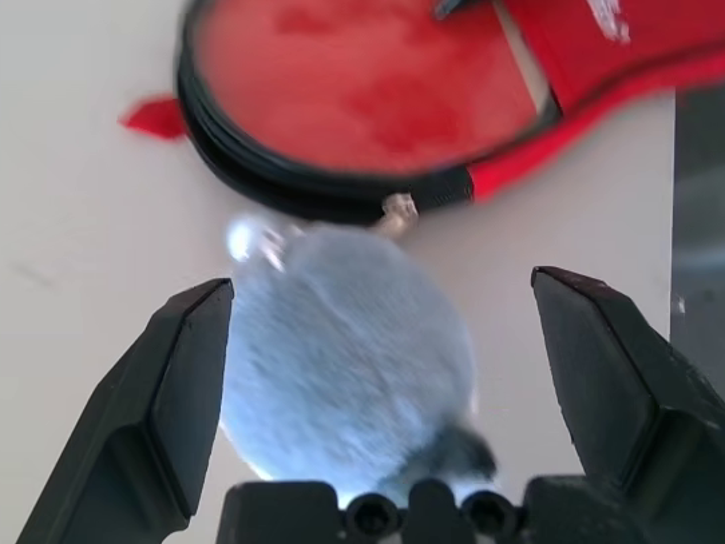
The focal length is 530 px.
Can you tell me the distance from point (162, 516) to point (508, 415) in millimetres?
150

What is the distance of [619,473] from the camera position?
86 mm

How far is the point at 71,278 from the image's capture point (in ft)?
0.72

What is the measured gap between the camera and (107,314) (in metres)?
0.21

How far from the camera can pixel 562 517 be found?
0.06m

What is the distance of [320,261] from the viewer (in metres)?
0.16

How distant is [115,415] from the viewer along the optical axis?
0.256ft

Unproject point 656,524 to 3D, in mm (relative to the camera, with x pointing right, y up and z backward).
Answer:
(44, -38, -82)

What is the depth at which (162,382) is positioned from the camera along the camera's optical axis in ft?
0.28

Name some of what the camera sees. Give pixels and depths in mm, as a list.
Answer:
- translucent pouch (364, 76): 261 mm

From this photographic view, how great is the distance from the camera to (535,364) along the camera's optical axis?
0.705 feet

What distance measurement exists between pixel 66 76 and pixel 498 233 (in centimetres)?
22.8

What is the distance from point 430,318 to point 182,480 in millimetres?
93

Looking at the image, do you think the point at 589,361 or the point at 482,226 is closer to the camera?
the point at 589,361

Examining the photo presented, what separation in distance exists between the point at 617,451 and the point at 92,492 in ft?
0.26

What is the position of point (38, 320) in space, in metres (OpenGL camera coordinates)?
(-0.132, -0.020, -0.210)

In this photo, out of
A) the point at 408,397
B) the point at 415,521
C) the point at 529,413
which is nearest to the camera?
the point at 415,521

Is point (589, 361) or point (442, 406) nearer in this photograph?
point (589, 361)
